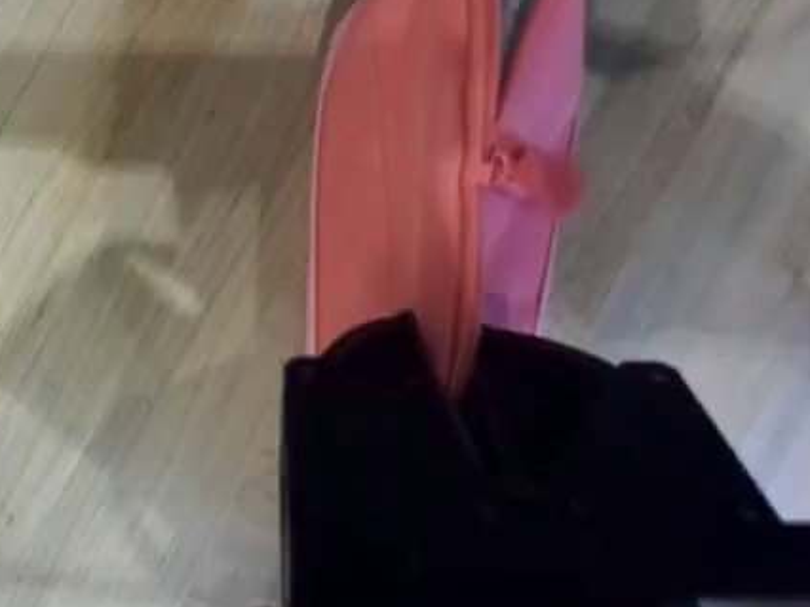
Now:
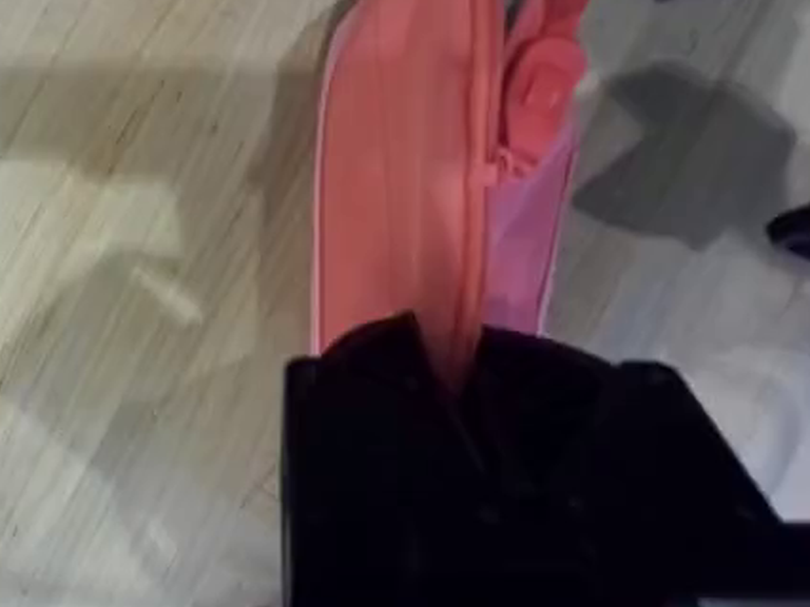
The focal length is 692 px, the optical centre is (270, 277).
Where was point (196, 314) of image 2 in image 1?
[193, 303]
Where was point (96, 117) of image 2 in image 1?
[92, 101]
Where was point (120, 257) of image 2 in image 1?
[116, 245]
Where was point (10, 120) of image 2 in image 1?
[4, 104]
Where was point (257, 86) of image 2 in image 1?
[256, 71]
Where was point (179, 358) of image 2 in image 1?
[176, 346]
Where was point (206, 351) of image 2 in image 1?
[203, 339]
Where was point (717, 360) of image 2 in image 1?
[716, 351]
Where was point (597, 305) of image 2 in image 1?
[597, 295]
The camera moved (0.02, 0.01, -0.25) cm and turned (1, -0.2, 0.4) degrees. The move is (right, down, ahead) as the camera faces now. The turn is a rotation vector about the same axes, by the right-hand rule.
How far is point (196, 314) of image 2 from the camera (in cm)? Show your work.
Match in image 1: (193, 303)
Lens distortion: small
Without the rotation = (193, 303) rotated by (-1, 0.2, -0.4) degrees = (196, 316)
Disparity in y = 316 - 314 = 2 px, too small to triangulate
Depth ≈ 25.3 cm
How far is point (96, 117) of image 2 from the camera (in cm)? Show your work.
Match in image 1: (92, 101)
Lens distortion: small
Without the rotation = (92, 101) rotated by (-1, 0.2, -0.4) degrees = (94, 115)
Disparity in x = 94 - 96 = -2 px, too small to triangulate
Depth ≈ 24.1 cm
